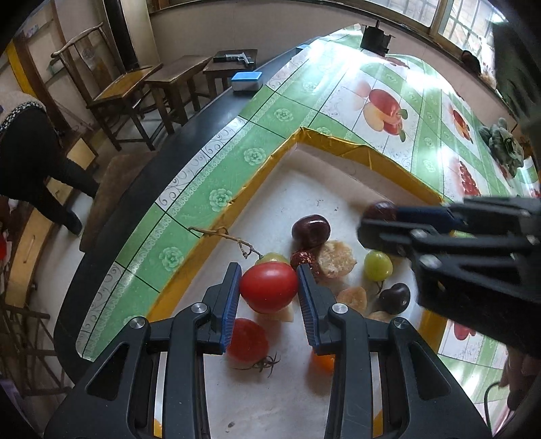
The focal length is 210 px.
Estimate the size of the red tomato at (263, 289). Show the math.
Physical size ≈ 3.1 cm
Endpoints: (246, 302), (292, 269)
Apparent size = √((292 − 246)² + (302 − 269)²) = 57 px
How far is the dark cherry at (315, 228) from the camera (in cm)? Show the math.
Physical size ≈ 3.0 cm
Endpoints: (293, 239), (328, 223)
Apparent size = √((328 − 293)² + (239 − 223)²) = 38 px
Depth = focal length × physical size ÷ apparent size = 210 × 3.0 ÷ 38 = 16.6 cm
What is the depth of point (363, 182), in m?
0.198
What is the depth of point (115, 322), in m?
0.121
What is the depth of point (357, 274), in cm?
16.3
